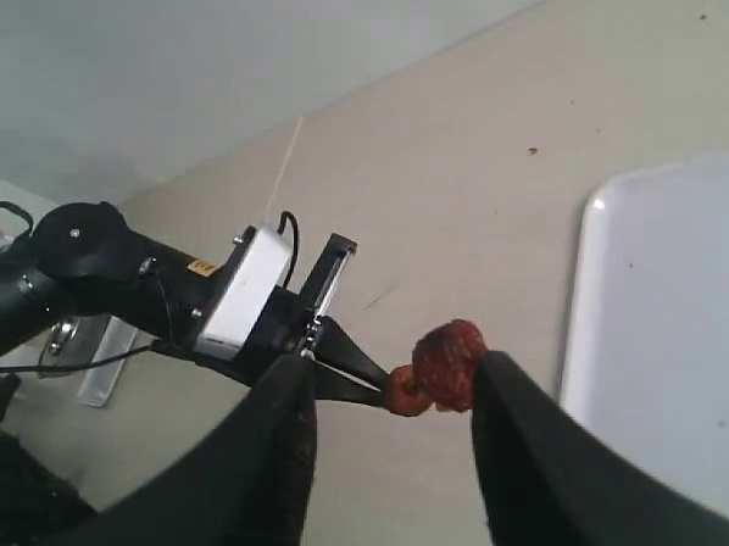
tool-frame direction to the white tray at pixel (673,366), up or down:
down
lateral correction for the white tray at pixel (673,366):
right
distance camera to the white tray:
39.8 cm
